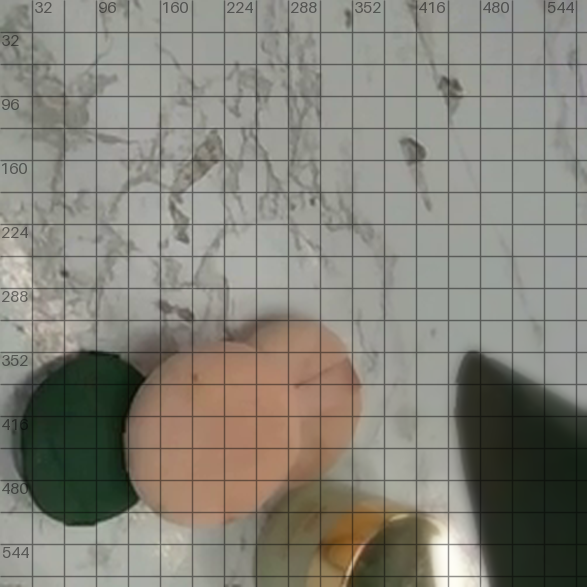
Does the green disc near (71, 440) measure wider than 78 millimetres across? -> no
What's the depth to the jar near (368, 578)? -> 290 millimetres
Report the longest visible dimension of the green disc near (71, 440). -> 52 millimetres
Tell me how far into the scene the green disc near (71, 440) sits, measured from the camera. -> 273 millimetres
